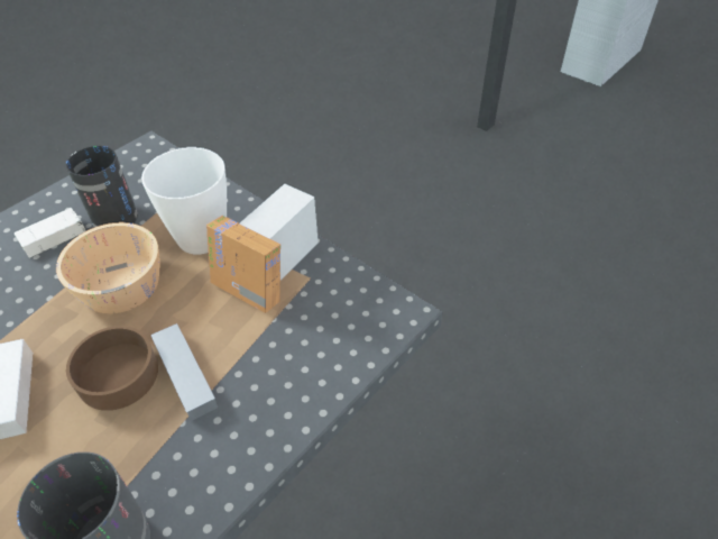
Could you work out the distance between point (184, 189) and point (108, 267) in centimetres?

12.9 cm

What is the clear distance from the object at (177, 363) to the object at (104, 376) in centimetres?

0.4 cm

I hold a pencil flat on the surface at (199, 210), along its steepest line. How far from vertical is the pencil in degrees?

7°

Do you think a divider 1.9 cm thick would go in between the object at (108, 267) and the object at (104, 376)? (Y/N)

Y

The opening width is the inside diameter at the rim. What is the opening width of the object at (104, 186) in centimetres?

5.5 cm

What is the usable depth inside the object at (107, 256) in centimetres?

3.9 cm

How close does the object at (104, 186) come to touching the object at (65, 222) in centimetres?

1.1 cm

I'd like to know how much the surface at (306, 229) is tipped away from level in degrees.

90°

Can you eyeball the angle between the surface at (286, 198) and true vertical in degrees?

90°

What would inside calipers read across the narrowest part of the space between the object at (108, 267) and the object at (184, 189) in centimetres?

1.9 cm

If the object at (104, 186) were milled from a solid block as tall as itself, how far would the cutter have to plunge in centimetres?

8.8 cm

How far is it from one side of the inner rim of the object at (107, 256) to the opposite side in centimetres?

9.9 cm

